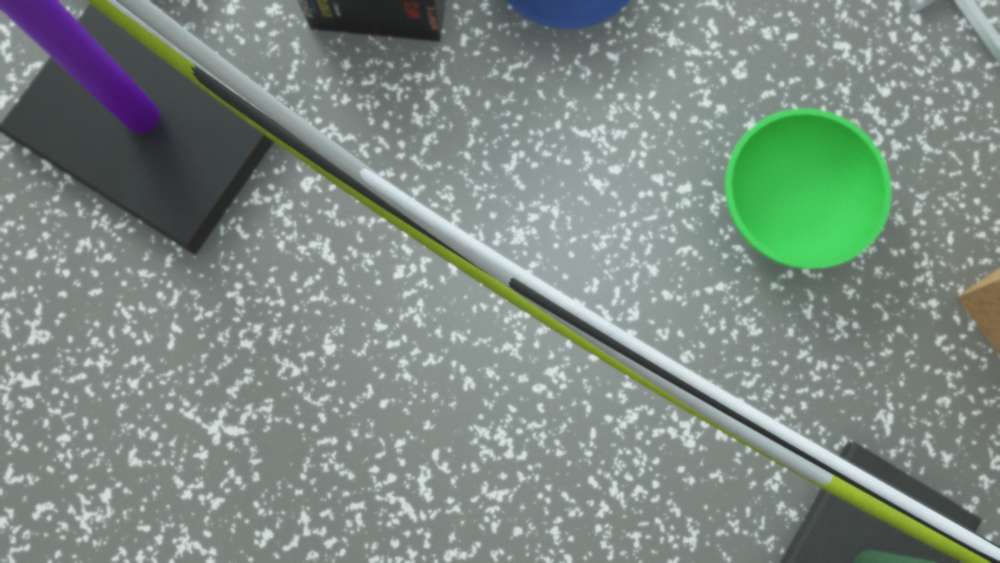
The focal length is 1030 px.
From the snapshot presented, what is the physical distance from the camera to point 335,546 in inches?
20.17

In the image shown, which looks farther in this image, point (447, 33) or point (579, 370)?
point (447, 33)

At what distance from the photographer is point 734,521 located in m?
0.514

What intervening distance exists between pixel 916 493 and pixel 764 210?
15.8 cm

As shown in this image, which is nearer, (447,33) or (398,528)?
(398,528)

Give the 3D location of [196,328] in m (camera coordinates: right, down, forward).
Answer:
(-0.157, 0.024, 0.534)

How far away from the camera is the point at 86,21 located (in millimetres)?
550

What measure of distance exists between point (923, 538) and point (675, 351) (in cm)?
21.1

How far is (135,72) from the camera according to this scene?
1.785 ft

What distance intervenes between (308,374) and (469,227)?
0.113m

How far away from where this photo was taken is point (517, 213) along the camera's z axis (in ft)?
1.785

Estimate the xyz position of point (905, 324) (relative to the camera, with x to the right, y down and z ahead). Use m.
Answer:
(0.209, 0.022, 0.532)

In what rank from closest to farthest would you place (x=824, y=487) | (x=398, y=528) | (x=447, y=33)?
(x=824, y=487)
(x=398, y=528)
(x=447, y=33)

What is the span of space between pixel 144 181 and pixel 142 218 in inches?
0.78

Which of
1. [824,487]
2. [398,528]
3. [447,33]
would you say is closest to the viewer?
[824,487]

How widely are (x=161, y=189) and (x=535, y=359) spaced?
0.211 m

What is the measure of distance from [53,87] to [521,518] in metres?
0.330

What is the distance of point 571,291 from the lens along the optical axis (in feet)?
1.758

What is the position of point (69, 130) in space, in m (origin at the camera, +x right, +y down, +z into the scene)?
(-0.224, -0.078, 0.538)

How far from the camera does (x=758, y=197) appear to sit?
0.541 metres

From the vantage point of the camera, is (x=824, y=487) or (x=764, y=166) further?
(x=764, y=166)

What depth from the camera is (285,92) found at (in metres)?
0.557

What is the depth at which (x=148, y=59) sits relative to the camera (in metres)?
0.546
